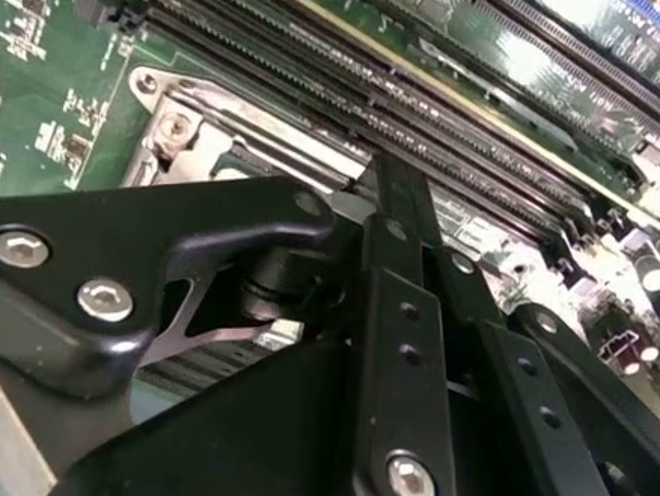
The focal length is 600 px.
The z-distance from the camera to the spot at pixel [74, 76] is 16.2 cm.
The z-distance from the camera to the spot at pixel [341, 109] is 16.1 cm.
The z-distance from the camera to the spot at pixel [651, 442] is 9.2 cm.
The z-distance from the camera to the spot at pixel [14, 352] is 7.0 cm.
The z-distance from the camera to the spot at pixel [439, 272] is 11.6 cm.
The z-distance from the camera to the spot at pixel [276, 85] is 15.5 cm.
